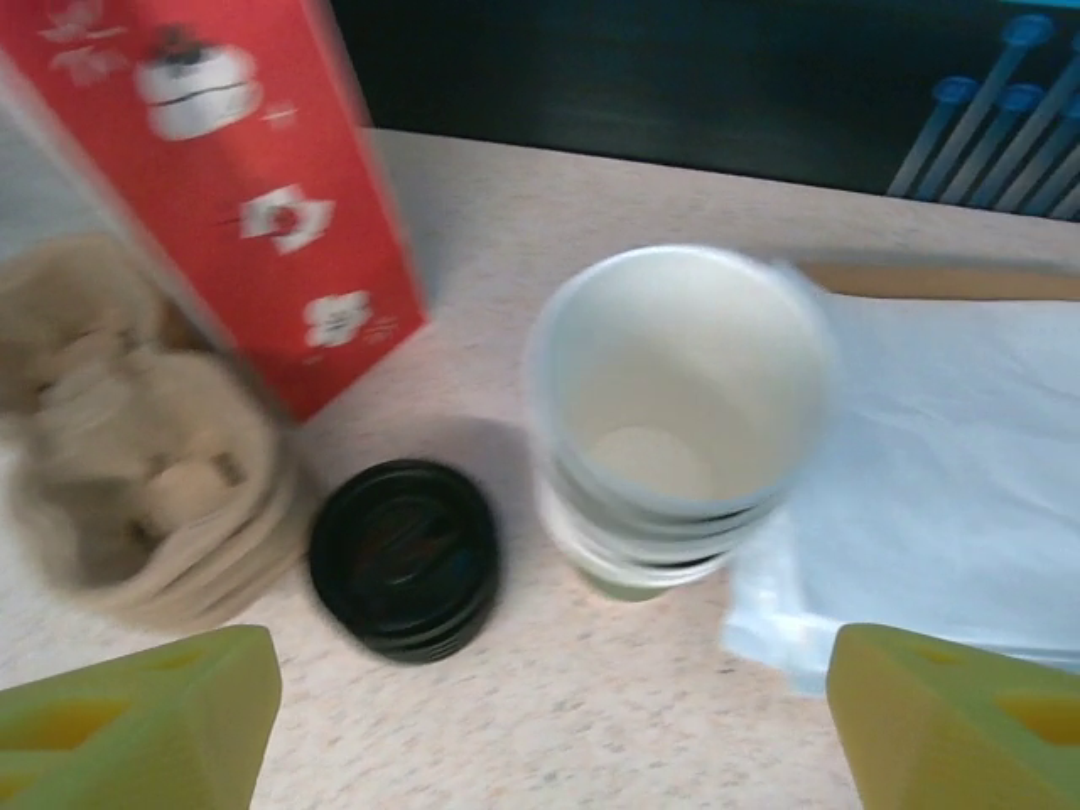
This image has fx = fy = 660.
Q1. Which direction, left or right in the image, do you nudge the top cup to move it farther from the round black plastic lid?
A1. Right

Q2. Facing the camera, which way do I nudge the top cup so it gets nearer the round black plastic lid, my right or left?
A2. Right

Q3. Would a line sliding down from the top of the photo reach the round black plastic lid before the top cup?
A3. No

